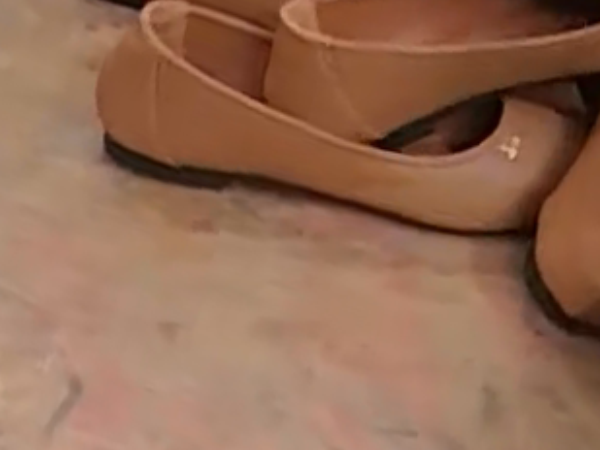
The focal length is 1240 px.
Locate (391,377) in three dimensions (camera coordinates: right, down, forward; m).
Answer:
(0.035, 0.059, 0.484)

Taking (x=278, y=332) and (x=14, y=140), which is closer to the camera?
(x=278, y=332)

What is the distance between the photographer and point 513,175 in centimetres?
54.8

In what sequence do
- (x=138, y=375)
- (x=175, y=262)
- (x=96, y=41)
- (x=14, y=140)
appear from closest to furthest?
(x=138, y=375) < (x=175, y=262) < (x=14, y=140) < (x=96, y=41)

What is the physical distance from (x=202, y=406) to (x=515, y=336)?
13.0 centimetres

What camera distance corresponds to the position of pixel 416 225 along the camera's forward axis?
0.563 m

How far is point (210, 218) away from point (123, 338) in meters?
0.086

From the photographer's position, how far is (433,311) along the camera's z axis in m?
0.520

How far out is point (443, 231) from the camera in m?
0.561

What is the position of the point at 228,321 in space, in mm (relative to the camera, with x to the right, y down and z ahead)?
(-29, 39, 510)

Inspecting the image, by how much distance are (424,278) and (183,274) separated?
10.3 cm

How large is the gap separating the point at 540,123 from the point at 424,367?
14.0 centimetres

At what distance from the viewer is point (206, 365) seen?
0.490 metres

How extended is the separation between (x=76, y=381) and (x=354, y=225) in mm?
152

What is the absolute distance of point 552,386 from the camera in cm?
48.6

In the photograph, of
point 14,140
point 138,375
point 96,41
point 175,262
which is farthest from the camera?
point 96,41

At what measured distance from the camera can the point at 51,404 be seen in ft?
1.523

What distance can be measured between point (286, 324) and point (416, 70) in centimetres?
12.0

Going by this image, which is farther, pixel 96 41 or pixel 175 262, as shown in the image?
pixel 96 41

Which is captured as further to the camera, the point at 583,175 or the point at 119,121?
the point at 119,121

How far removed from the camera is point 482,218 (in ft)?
1.807

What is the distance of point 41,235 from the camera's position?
1.772 feet

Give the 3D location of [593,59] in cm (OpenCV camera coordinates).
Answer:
(12.8, -7.3, 53.7)
